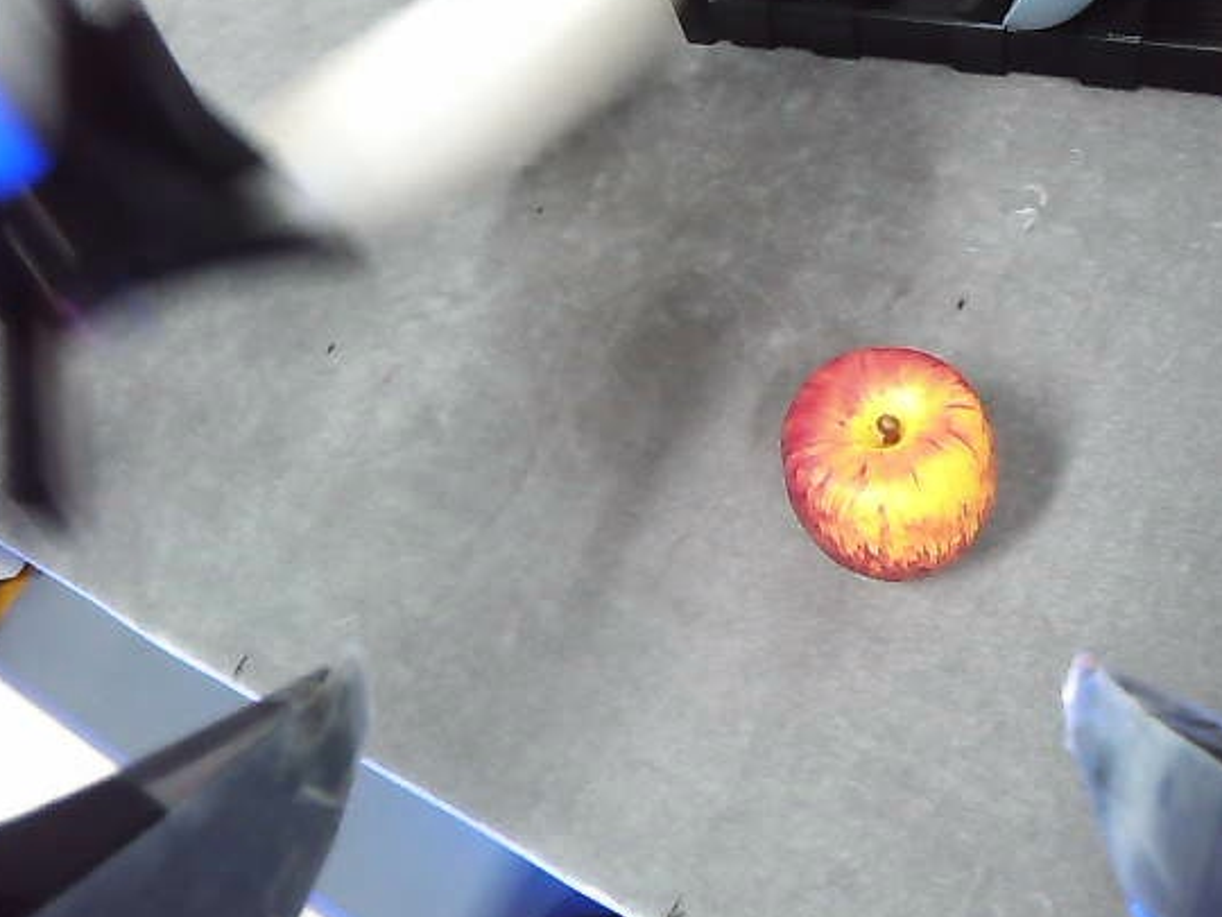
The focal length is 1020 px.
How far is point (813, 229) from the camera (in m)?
0.442
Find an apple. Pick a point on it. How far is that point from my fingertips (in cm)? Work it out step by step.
Where the fingertips would meet: at (725, 685), depth ~ 13.4 cm
Apple: at (885, 444), depth ~ 31.9 cm
Ahead = object depth - fingertip depth = 31.9 - 13.4 = 18.5 cm
Right of the fingertips ~ 5.0 cm
Down from the fingertips ~ -3.9 cm
Total distance = sqrt(ahead**2 + right**2 + down**2) = sqrt(18.5**2 + 5.0**2 + (-3.9)**2) = 19.6 cm
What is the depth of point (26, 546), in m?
0.501
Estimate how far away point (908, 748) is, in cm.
33.5
